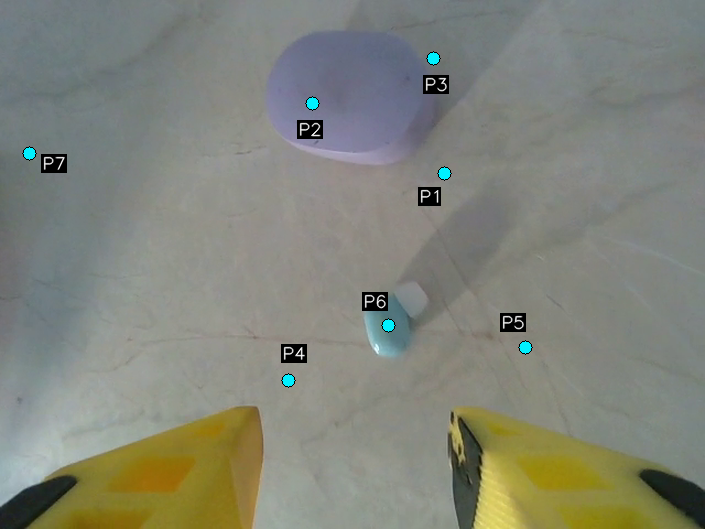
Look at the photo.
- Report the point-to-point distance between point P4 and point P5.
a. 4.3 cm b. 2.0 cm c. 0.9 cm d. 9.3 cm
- d. 9.3 cm
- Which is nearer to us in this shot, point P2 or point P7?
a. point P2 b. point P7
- a. point P2
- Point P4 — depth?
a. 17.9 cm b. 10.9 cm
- a. 17.9 cm
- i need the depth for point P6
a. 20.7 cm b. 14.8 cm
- b. 14.8 cm
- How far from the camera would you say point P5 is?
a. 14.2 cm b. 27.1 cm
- a. 14.2 cm
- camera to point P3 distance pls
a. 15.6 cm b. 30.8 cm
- a. 15.6 cm
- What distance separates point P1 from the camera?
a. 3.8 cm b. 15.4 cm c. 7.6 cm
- b. 15.4 cm
